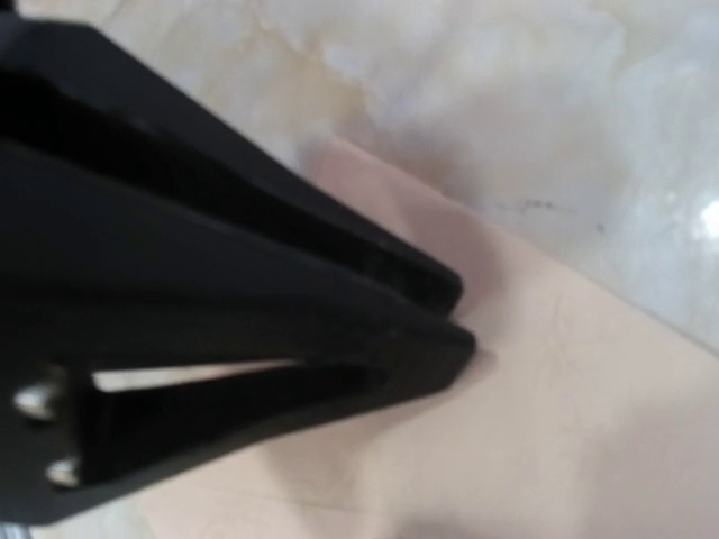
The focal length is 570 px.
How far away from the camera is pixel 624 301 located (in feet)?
0.29

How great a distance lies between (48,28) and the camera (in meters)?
0.07

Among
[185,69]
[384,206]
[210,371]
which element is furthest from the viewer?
[185,69]

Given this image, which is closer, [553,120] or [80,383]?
[80,383]

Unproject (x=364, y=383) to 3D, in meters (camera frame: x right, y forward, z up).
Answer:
(0.002, 0.088, -0.018)

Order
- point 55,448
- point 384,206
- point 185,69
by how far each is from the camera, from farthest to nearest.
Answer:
point 185,69
point 384,206
point 55,448

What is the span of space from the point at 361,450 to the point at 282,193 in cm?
5.5

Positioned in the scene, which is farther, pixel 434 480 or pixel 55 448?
pixel 434 480

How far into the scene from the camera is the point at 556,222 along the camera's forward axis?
96 mm

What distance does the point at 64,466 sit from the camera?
74mm

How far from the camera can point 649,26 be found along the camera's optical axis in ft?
0.30

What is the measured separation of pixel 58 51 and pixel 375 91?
0.233ft

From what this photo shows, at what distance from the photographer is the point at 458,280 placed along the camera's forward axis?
9.5 centimetres

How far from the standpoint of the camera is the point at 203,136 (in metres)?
0.07

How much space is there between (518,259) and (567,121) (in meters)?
0.03

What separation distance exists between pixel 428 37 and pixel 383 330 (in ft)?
0.24

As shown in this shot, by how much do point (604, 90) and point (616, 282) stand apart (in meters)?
0.04

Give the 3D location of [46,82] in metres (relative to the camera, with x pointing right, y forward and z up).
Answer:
(-0.039, 0.065, 0.024)

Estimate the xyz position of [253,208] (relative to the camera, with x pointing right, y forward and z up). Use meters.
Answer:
(-0.014, 0.078, 0.009)

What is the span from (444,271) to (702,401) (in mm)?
46

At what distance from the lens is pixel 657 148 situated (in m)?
0.09

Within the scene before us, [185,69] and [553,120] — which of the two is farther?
[185,69]

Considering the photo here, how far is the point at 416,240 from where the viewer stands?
0.11m
